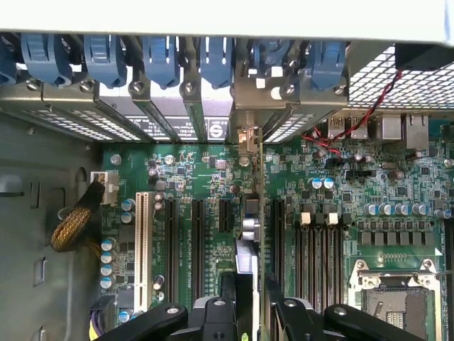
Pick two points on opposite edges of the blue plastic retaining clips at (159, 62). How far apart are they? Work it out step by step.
Physical size: about 1.1 cm
Endpoints: (144, 64), (176, 60)
Size in the image = sqrt((176 - 144)^2 + (64 - 60)^2) = 32 px
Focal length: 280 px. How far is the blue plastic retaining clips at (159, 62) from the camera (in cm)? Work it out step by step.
Depth = focal length * physical size / size in the image = 280 * 1.1 / 32 = 9.6 cm
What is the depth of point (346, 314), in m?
0.089
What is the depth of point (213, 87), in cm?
10.7
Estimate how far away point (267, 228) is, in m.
0.218
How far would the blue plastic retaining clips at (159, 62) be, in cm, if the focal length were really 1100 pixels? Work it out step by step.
Depth = focal length * physical size / size in the image = 1100 * 1.1 / 32 = 37.8 cm
